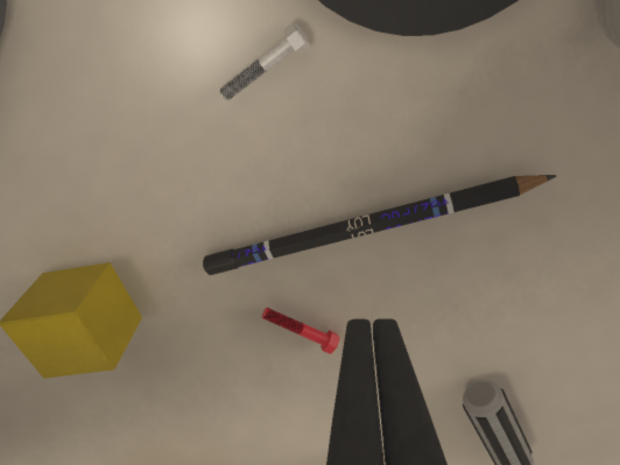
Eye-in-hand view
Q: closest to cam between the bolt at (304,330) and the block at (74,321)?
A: Pretty sure it's the block.
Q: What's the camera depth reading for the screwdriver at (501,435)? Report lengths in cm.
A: The camera is 22.7 cm from the screwdriver at (501,435).
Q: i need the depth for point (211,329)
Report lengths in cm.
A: 22.8 cm.
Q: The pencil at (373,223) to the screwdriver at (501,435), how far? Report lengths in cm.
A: The distance is about 13.7 cm.
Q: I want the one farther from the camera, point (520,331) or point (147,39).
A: The more distant is point (520,331).
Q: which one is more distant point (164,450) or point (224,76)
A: The farther one is point (164,450).
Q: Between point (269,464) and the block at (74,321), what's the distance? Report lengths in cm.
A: ~16.9 cm
